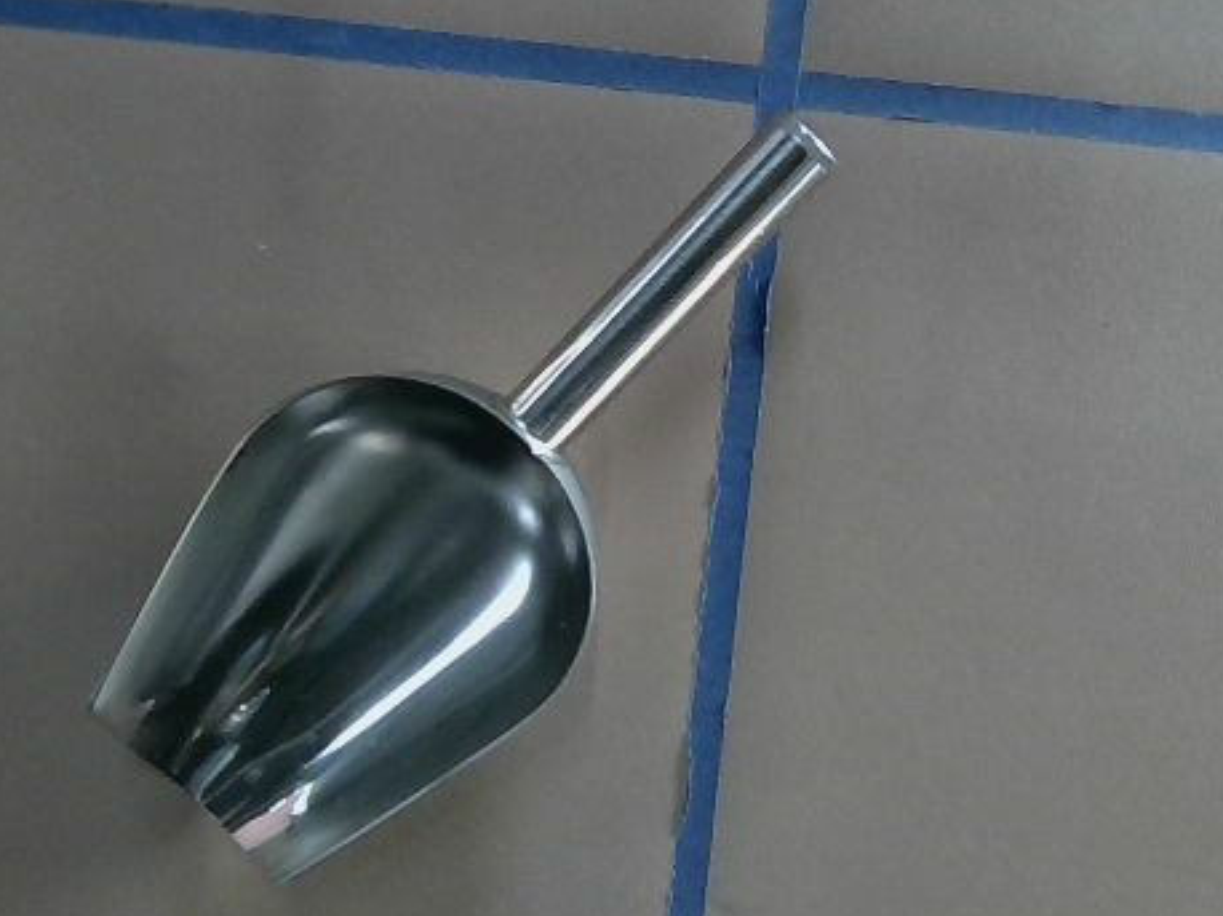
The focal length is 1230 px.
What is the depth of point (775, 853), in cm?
34.7
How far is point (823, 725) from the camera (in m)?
0.345
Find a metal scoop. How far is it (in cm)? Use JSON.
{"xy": [375, 594], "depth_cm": 30.8}
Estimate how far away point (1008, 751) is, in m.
0.346
